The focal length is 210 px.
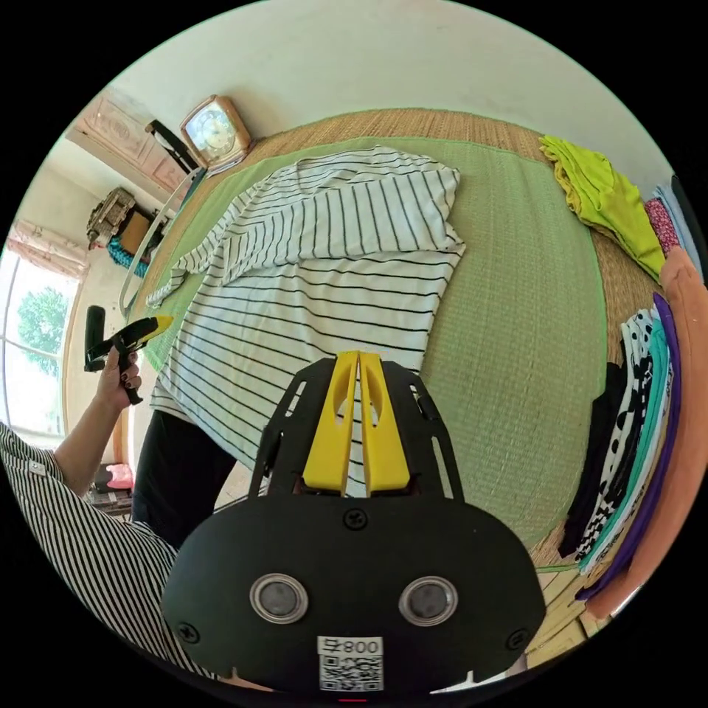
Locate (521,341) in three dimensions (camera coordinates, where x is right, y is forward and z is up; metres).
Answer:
(0.193, 0.193, 0.019)

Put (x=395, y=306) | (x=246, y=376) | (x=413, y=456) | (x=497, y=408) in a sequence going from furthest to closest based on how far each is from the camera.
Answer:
(x=246, y=376), (x=395, y=306), (x=497, y=408), (x=413, y=456)

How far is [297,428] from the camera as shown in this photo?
0.073m

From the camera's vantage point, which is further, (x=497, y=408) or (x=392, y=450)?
(x=497, y=408)

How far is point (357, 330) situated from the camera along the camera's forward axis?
0.254 meters

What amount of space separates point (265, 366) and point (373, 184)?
357 millimetres

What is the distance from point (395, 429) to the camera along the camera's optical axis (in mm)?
74

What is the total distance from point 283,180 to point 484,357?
1.857 ft

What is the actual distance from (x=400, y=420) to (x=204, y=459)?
0.463 m

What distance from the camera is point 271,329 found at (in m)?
0.294

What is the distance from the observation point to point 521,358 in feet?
0.622

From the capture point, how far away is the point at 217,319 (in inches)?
13.54

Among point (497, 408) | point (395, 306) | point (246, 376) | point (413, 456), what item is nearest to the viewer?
point (413, 456)

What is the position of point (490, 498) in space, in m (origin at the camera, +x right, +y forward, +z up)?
(0.148, 0.167, -0.155)

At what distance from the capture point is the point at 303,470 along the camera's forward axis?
0.197 ft

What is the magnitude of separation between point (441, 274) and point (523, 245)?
14.5cm

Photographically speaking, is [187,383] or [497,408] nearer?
[497,408]

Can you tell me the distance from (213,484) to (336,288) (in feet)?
1.597

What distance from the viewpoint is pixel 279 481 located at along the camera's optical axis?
0.056 metres

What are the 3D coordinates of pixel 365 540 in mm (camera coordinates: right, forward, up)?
(2, 39, -45)

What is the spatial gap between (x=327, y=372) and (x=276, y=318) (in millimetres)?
231

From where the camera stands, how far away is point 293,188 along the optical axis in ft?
1.171
